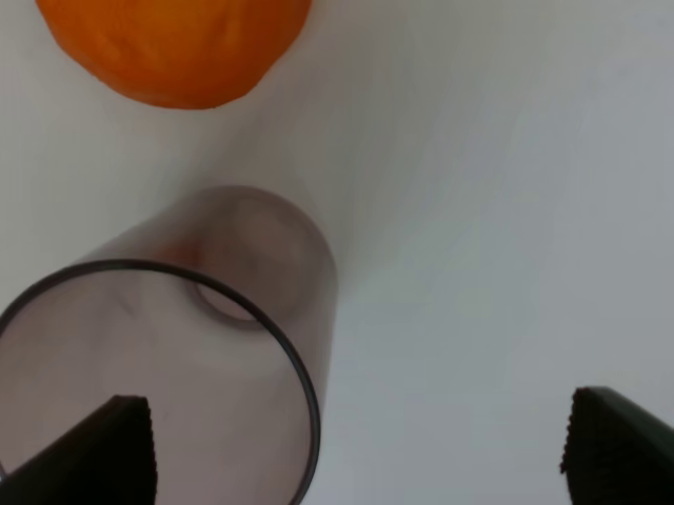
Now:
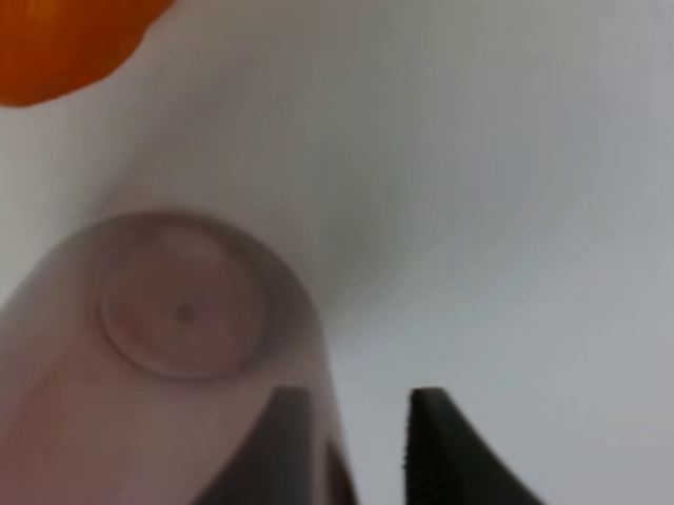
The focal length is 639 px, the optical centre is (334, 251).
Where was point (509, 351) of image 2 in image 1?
[512, 311]
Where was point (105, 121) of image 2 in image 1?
[228, 134]
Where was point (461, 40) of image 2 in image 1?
[469, 76]
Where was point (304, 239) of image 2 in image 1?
[360, 220]
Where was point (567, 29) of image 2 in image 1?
[539, 69]
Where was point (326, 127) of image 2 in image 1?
[378, 137]
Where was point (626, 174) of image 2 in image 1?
[588, 169]
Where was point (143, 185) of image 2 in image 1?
[249, 180]
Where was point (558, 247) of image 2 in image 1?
[544, 225]
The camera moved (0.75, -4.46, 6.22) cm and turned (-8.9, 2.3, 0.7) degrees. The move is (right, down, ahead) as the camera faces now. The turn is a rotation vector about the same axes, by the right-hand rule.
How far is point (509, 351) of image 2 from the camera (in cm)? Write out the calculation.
Same point in image 1: (512, 311)
Lens distortion: small
Corrected for the turn = (512, 311) rotated by (8.9, -2.3, -0.7) degrees = (484, 209)
Disparity in y = 209 - 351 = -142 px
Pixels from centre = 209 - 251 = -42 px
Depth = (focal length * move down - pixels from centre * move ahead) / disparity = (639 * (-4.46) - (-42) * 6.22) / (-142) = (-2849.94 - (-261.24)) / (-142) = -2588.7 / (-142) = 18.2 cm
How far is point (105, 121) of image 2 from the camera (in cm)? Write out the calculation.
Same point in image 1: (228, 134)
Lens distortion: small
Corrected for the turn = (228, 134) rotated by (8.9, -2.3, -0.7) degrees = (194, 28)
Disparity in y = 28 - 121 = -93 px
Pixels from centre = 28 - 251 = -223 px
Depth = (focal length * move down - pixels from centre * move ahead) / disparity = (639 * (-4.46) - (-223) * 6.22) / (-93) = (-2849.94 - (-1387.06)) / (-93) = -1462.88 / (-93) = 15.7 cm
